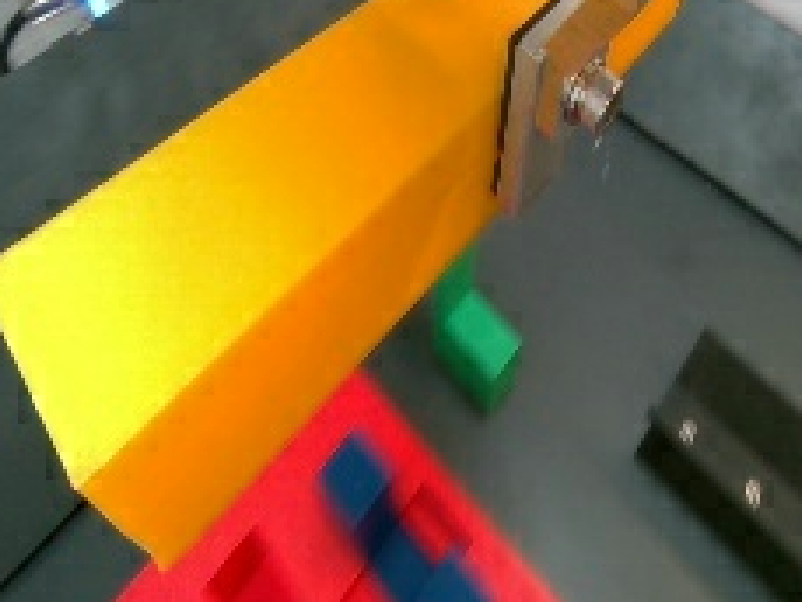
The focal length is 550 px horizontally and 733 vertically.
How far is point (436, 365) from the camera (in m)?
0.441
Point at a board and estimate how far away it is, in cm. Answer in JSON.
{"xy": [292, 533], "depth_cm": 32.7}
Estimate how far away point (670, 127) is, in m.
0.548
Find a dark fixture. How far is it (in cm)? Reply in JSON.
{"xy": [751, 467], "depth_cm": 39.5}
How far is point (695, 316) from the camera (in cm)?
46.3
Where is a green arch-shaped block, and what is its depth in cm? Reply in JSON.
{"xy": [478, 341], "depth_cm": 40.0}
